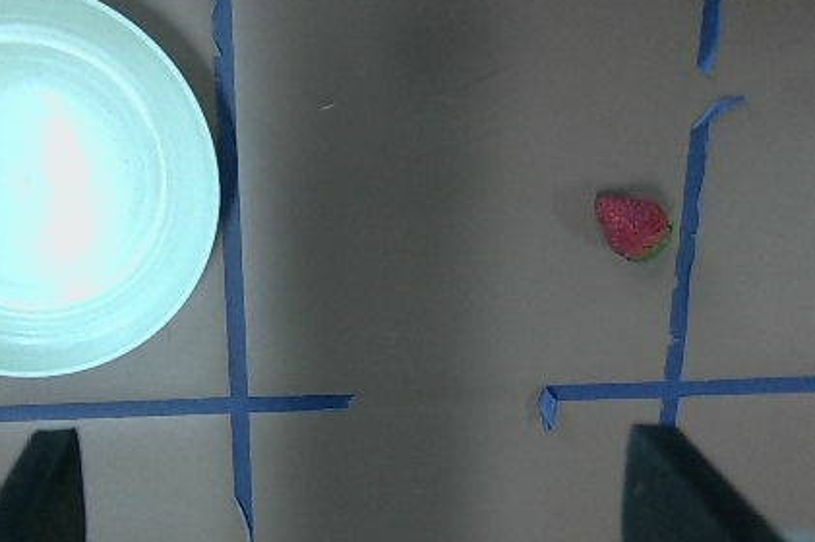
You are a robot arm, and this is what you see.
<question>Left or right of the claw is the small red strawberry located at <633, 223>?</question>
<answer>Right</answer>
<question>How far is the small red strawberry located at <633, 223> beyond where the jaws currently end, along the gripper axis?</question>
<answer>About 29.7 centimeters</answer>
